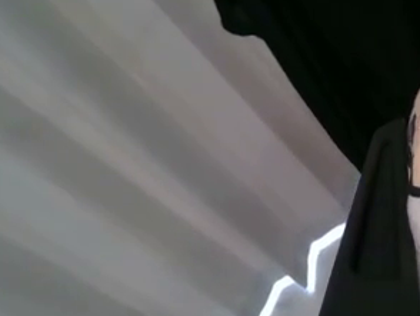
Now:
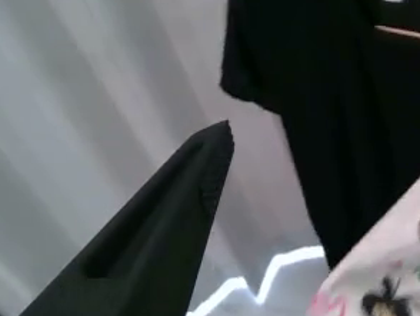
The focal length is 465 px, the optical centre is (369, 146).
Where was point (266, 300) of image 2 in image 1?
[315, 287]
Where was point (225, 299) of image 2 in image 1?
[278, 299]
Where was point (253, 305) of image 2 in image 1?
[304, 295]
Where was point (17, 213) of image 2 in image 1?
[46, 286]
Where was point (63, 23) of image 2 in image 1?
[10, 86]
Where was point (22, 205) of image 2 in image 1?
[47, 277]
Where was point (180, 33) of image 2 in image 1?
[128, 56]
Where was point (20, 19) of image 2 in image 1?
out of view
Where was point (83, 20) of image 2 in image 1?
[28, 76]
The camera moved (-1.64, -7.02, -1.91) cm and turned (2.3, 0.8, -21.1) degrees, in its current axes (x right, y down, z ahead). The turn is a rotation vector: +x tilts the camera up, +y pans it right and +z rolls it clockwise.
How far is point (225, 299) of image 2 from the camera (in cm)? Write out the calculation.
In image 1: (278, 299)
Lens distortion: small
Corrected for the turn = (278, 299) rotated by (-2.3, -0.8, 21.1) degrees = (217, 275)
Parallax in y = 275 − 299 = -24 px
Pixels from centre = 275 − 146 = 129 px
Depth = (focal length × move down − pixels from centre × move ahead) ÷ parallax = (465 × (-7.02) − 129 × (-1.91)) ÷ (-24) = (-3264.3 − (-246.39)) ÷ (-24) = -3017.91 ÷ (-24) = 125.7 cm
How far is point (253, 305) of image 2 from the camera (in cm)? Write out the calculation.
In image 1: (304, 295)
Lens distortion: small
Corrected for the turn = (304, 295) rotated by (-2.3, -0.8, 21.1) degrees = (243, 281)
Parallax in y = 281 − 305 = -24 px
Pixels from centre = 281 − 146 = 135 px
Depth = (focal length × move down − pixels from centre × move ahead) ÷ parallax = (465 × (-7.02) − 135 × (-1.91)) ÷ (-24) = (-3264.3 − (-257.85)) ÷ (-24) = -3006.45 ÷ (-24) = 125.3 cm
